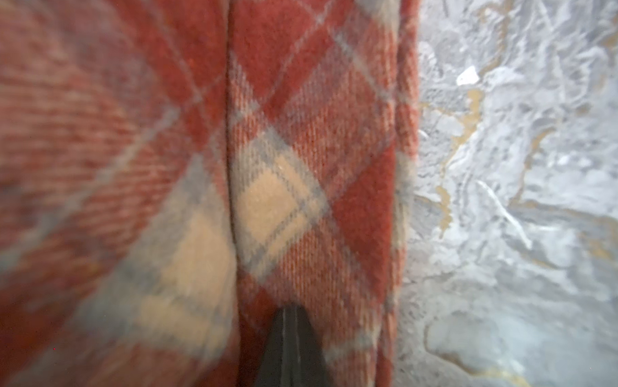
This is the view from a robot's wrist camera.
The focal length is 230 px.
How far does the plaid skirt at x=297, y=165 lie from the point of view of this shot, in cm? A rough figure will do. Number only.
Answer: 9
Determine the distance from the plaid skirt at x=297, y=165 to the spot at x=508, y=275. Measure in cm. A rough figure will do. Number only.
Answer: 8
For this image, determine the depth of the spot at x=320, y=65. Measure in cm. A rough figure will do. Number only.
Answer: 9
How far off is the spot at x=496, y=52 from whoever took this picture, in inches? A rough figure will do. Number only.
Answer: 3
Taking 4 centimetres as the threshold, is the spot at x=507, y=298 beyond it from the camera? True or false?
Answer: True
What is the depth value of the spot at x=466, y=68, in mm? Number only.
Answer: 84
